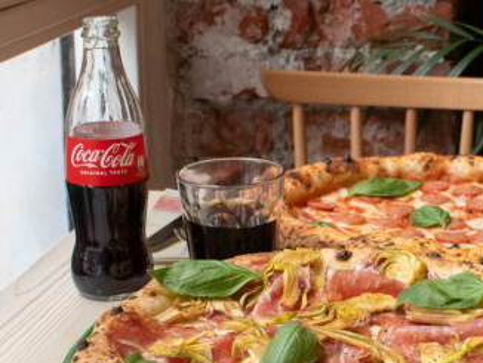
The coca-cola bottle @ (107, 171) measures 64 millimetres across.
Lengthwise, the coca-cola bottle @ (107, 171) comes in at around 224 millimetres.
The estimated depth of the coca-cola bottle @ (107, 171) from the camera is 951 millimetres.
